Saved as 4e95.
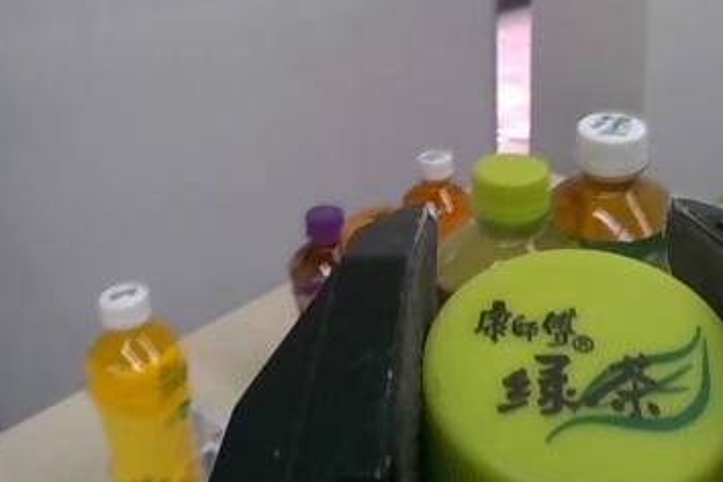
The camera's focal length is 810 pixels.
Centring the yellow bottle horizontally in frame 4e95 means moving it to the right.
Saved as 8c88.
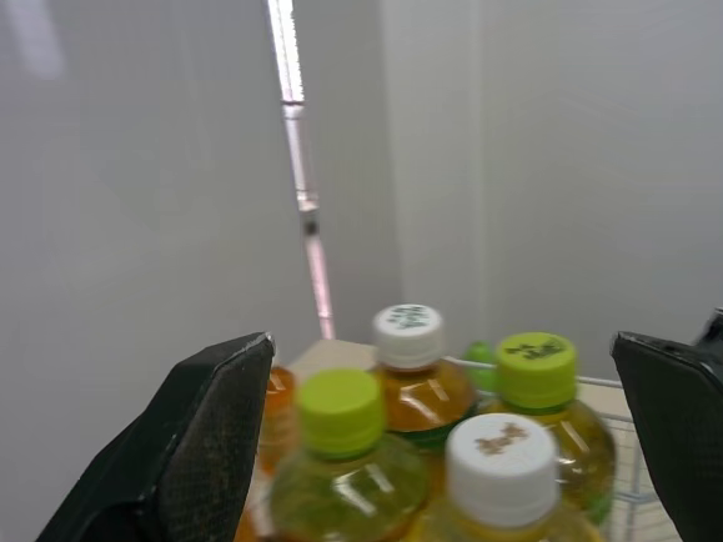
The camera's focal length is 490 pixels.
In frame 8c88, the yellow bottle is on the right.
